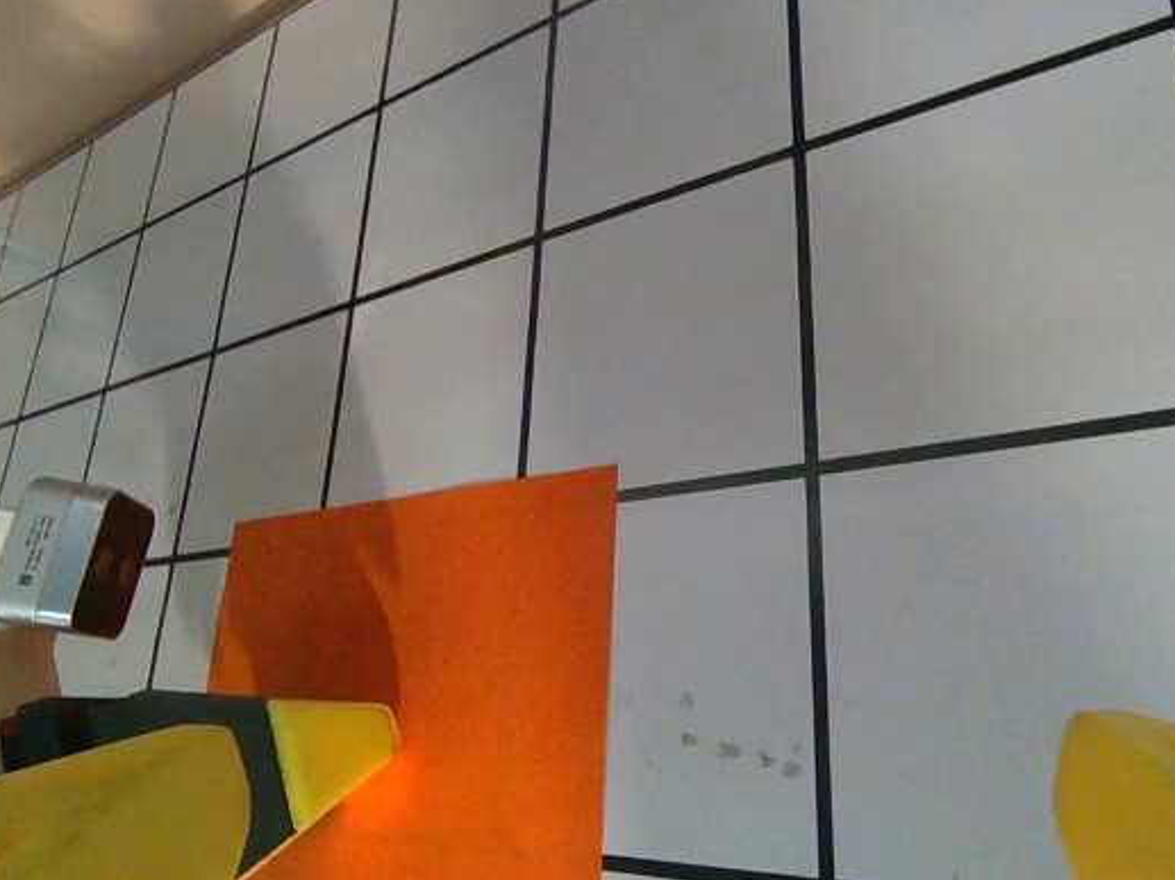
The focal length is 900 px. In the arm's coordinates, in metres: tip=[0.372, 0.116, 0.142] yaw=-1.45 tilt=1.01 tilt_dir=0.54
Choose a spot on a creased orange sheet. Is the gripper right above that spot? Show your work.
Creased orange sheet: pixel (451, 608)
Going straight down, the gripper lands at: (972, 798)
Error right in the image ≈ -0.155 m
Error up in the image ≈ 0.063 m
Image right, in the arm's axes = (cos(yaw), sin(yaw)) = (cos(-1.45), sin(-1.45)) = (0.121, -0.993)
Image up, in the arm's axes = (-sin(yaw), cos(yaw)) = (0.993, 0.121)
Move = error right · image right + error up · image up = -0.155 · (0.121, -0.993) + 0.063 · (0.993, 0.121) = (0.044, 0.162) m
New position = tip + move = (0.372, 0.116) + (0.044, 0.162) = (0.416, 0.278) m
Distance to move = √(0.044² + 0.162²) = 0.168 m
Lined up (within 0.02 m)? 0.168 ≥ 0.02, so no
